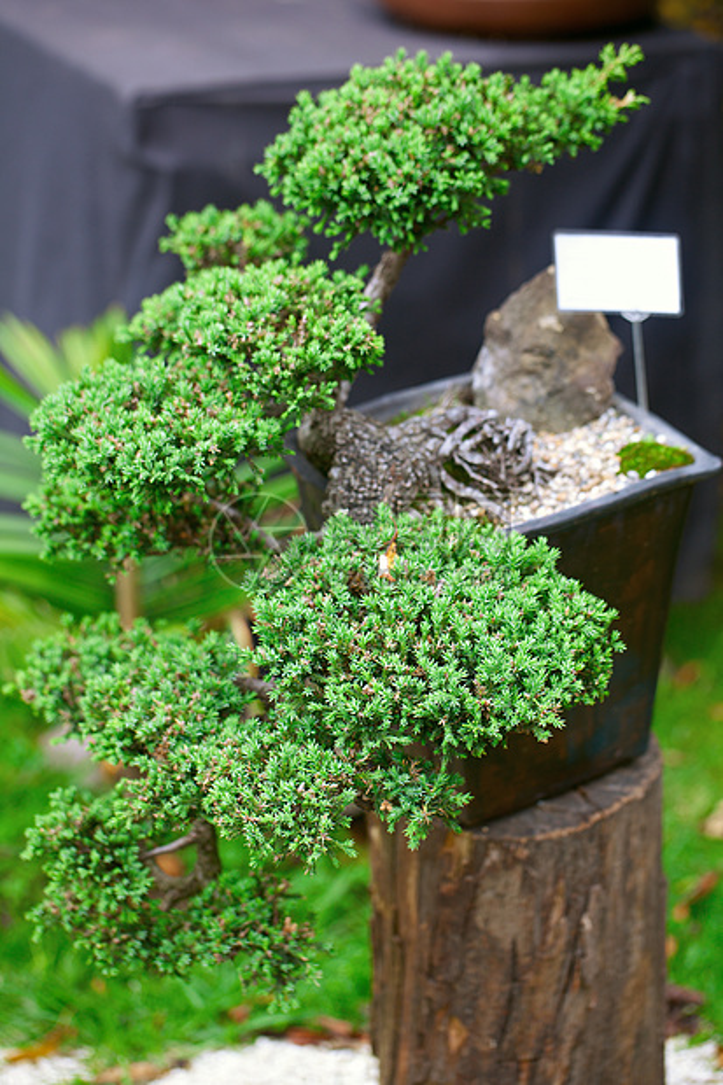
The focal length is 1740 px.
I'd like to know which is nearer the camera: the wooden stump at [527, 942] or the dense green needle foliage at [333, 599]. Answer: the dense green needle foliage
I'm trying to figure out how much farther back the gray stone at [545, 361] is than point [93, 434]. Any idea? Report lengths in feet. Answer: 0.6ft
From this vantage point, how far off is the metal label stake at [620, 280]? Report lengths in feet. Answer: 4.1ft
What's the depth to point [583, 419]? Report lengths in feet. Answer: 4.3ft
